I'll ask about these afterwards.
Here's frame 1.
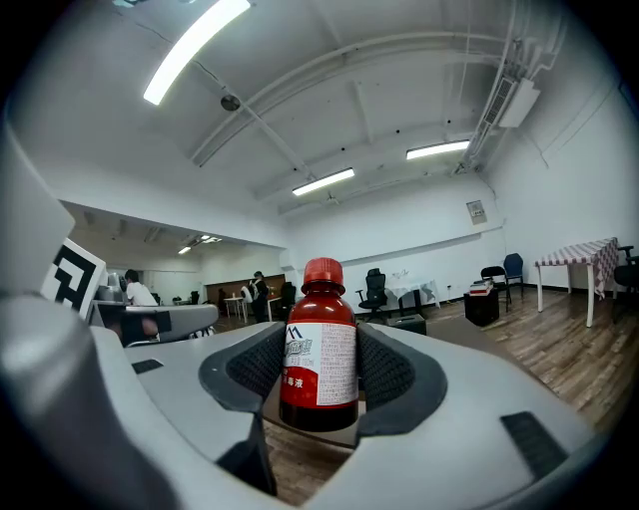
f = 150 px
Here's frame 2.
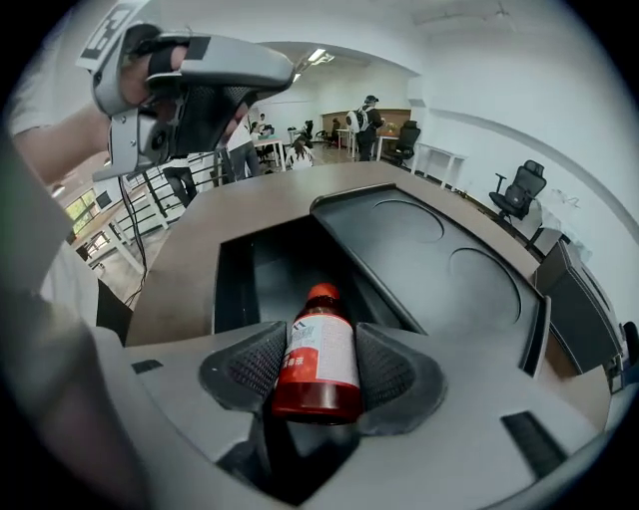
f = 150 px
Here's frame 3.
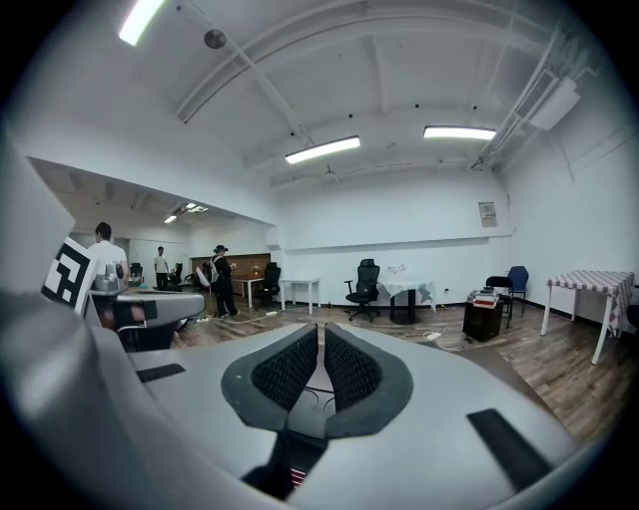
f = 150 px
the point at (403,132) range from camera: 7 feet
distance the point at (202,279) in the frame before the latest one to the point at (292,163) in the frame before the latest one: 10 feet
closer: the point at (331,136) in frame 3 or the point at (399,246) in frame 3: the point at (331,136) in frame 3
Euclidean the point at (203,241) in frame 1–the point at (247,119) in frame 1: 15 feet
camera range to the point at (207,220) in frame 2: 1 foot
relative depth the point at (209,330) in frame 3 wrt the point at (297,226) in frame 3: -6 feet
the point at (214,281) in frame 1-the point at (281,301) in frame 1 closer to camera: the point at (281,301) in frame 1
